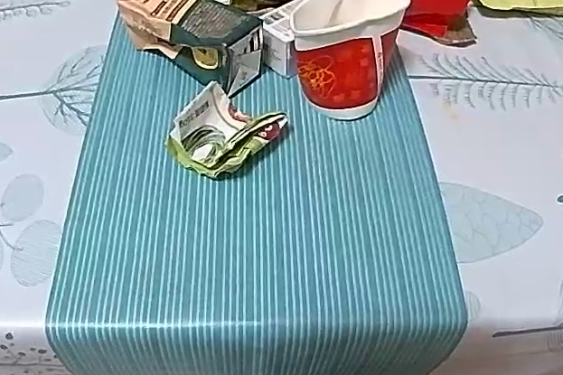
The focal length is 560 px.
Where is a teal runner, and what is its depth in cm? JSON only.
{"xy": [297, 287], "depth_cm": 29.6}
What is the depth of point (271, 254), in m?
0.31
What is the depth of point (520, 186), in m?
0.33
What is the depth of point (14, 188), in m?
0.34
